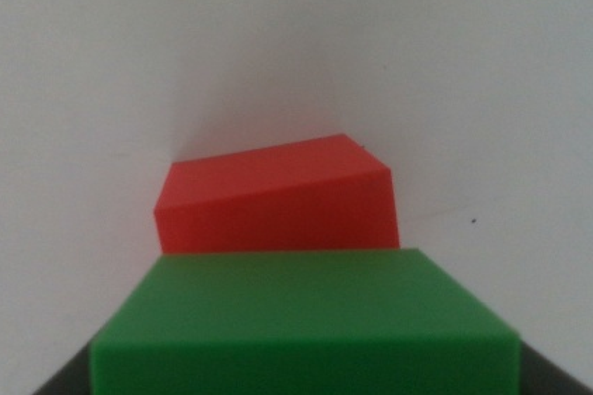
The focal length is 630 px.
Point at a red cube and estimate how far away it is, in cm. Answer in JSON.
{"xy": [298, 196], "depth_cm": 12.5}
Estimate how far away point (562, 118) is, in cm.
17.4
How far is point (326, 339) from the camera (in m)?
0.08
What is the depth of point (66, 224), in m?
0.17
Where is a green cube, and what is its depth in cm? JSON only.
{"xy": [323, 345], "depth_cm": 7.9}
